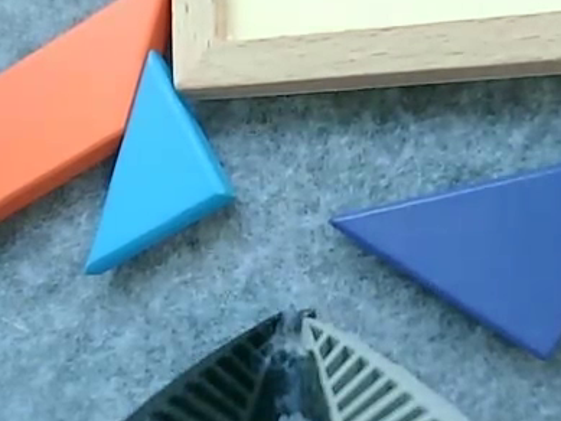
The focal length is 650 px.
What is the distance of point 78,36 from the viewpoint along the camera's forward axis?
141 mm

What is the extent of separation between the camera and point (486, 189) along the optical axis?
0.389 feet

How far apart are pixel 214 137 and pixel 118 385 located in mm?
57

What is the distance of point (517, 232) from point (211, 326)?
0.065 meters

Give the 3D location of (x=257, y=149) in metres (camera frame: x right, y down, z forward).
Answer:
(-0.005, -0.013, 0.139)

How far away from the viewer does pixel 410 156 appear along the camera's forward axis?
0.432 ft

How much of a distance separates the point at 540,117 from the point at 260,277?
6.5 cm

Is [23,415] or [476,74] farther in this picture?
[23,415]

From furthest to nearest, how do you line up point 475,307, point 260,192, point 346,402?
point 260,192
point 475,307
point 346,402

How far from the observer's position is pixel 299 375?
115 mm

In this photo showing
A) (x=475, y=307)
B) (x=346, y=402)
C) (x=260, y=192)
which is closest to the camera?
(x=346, y=402)

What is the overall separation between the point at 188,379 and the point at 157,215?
4.0 centimetres

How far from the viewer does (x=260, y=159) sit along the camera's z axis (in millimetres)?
139

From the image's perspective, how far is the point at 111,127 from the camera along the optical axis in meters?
0.137

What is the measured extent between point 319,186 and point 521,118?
0.139 feet

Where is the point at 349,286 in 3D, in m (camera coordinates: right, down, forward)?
(0.014, 0.015, 0.132)

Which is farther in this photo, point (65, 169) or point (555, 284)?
point (65, 169)

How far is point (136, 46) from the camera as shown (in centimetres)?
13.8

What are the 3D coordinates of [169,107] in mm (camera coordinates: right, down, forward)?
(-23, -21, 135)

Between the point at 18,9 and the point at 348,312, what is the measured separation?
0.332 feet

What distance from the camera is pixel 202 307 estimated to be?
0.139m

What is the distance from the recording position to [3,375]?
14.8cm
